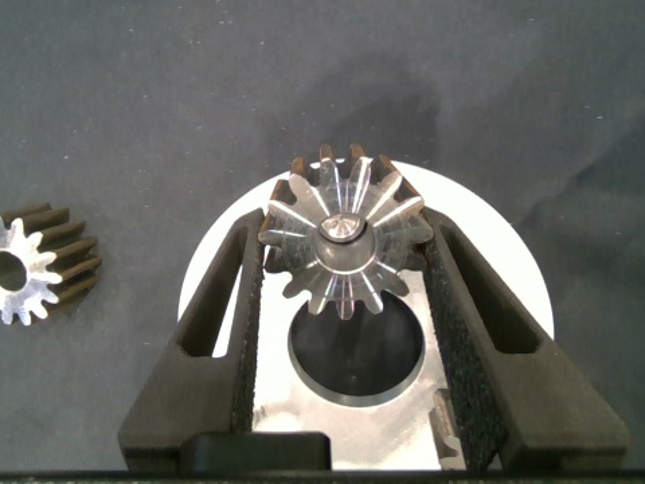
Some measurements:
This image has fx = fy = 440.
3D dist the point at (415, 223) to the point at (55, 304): 13 cm.
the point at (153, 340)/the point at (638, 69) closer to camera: The point at (638, 69).
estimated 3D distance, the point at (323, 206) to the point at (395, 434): 11 cm.
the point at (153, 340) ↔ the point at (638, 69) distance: 20 cm.
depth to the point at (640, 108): 14 cm.
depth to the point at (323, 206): 11 cm.
